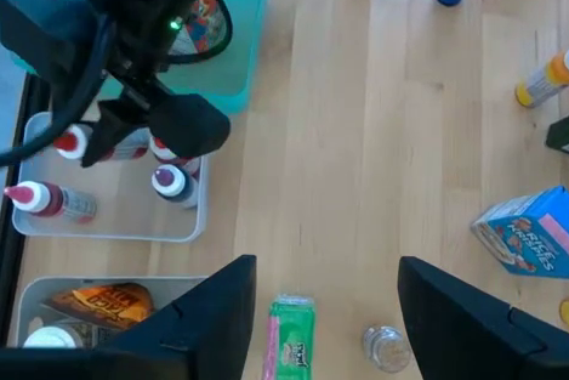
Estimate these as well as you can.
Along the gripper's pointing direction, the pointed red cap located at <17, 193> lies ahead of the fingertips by 229 mm.
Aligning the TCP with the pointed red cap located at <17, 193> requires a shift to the left.
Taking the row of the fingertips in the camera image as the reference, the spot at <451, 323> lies below it.
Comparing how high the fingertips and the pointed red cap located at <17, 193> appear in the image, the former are lower.
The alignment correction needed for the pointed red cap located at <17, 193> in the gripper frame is 252 mm to the left and 53 mm down.
